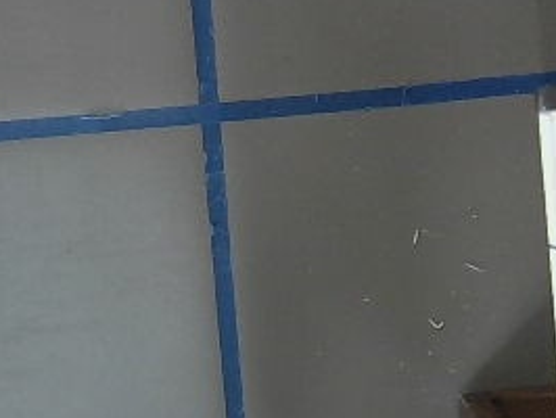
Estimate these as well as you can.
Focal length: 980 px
| camera range to the spot at pixel (398, 318) | 20.2 inches |
| line length the spot at pixel (471, 78) to the spot at pixel (467, 1) | 1.5 inches |
| the spot at pixel (320, 222) depth estimate | 19.7 inches |
